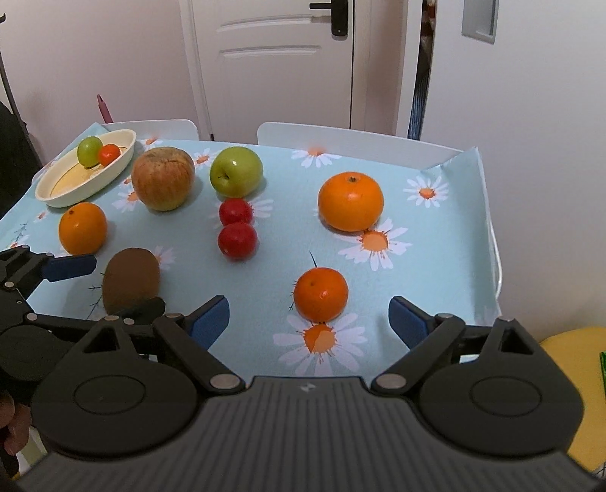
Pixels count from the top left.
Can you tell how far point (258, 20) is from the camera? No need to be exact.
About 0.95 metres.

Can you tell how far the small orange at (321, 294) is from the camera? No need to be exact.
About 0.17 metres.

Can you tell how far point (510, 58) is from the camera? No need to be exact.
About 0.24 metres.

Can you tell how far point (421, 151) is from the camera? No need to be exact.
About 0.31 metres.

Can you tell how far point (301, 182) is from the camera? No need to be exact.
About 0.31 metres.

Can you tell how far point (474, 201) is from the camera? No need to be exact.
About 0.23 metres.

